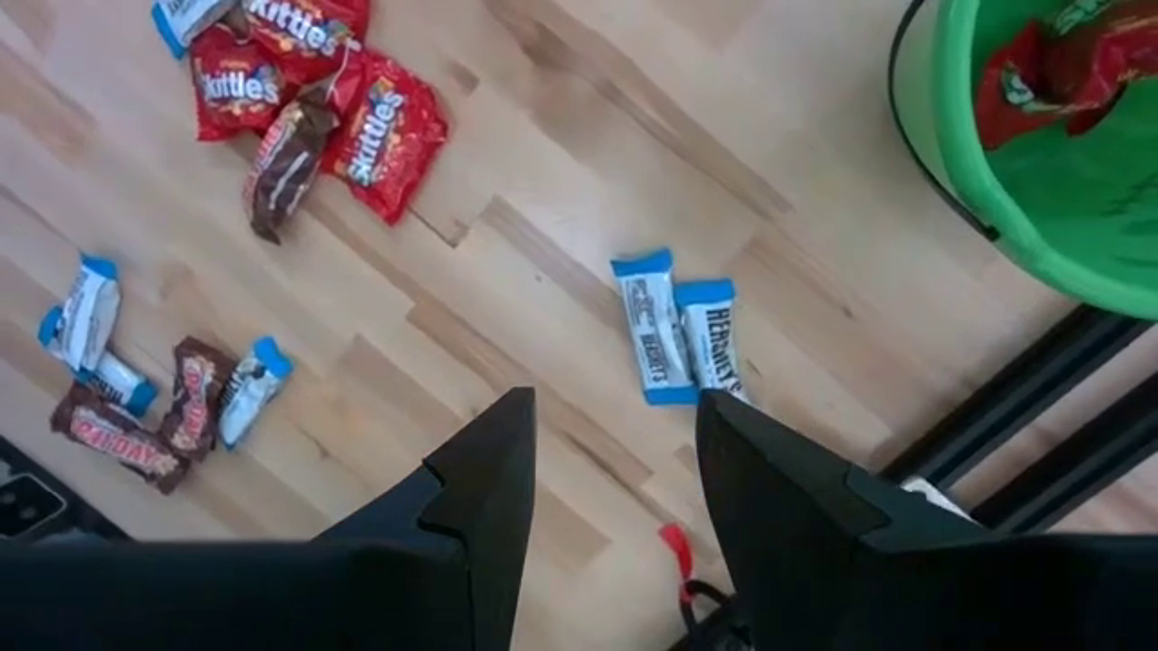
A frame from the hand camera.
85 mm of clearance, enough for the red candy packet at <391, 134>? yes
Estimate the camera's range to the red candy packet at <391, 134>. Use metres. 0.337 m
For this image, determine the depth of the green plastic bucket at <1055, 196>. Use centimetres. 27.7 cm
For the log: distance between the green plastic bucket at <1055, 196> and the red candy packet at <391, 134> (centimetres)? 34.3 cm
